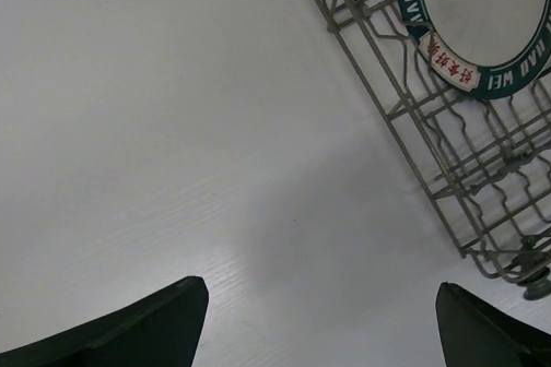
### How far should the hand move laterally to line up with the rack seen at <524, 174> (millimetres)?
194 to the right

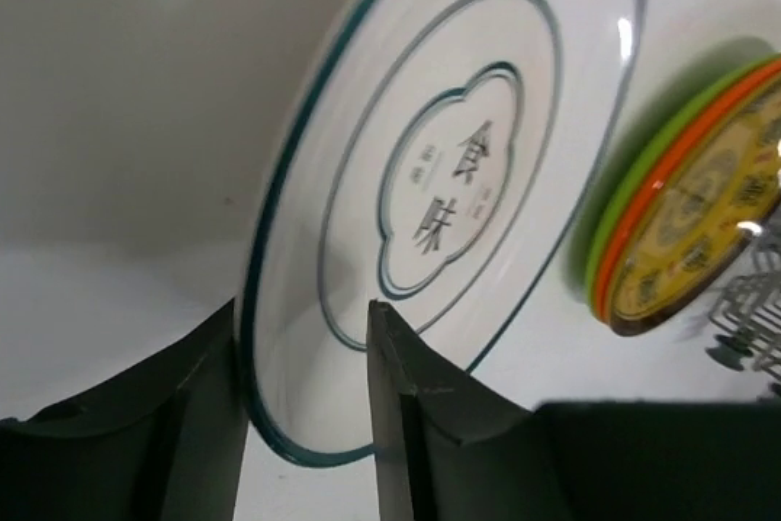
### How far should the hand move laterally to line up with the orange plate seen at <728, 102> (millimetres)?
161 to the right

